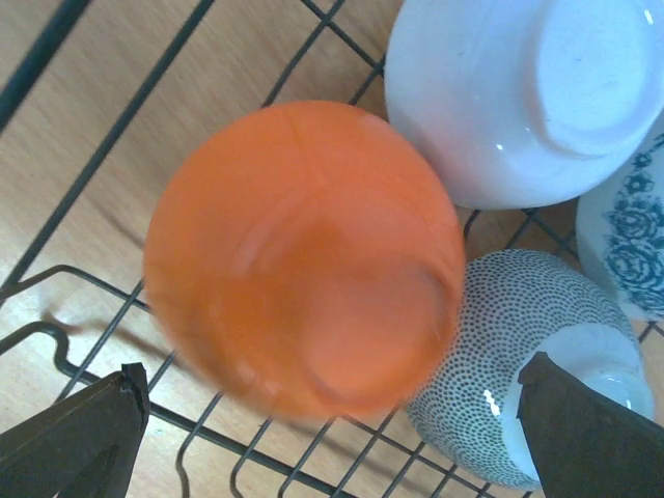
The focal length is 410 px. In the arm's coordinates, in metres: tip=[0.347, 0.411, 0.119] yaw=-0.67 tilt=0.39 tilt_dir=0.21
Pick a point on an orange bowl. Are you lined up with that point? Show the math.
Orange bowl: at (301, 258)
Spot straight below the gripper: (277, 284)
Gap right in the image ≈ -0.003 m
Gap up in the image ≈ 0.028 m
Image right, in the arm's axes = (cos(yaw), sin(yaw)) = (cos(-0.67), sin(-0.67)) = (0.784, -0.621)
Image up, in the arm's axes = (-sin(yaw), cos(yaw)) = (0.621, 0.784)
Move = gap right · image right + gap up · image up = -0.003 · (0.784, -0.621) + 0.028 · (0.621, 0.784) = (0.015, 0.024) m
Target = tip + move = (0.347, 0.411) + (0.015, 0.024) = (0.362, 0.435) m
Length of the move = √(0.015² + 0.024²) = 0.028 m
Lined up (within 0.02 m)? 0.028 ≥ 0.02, so no
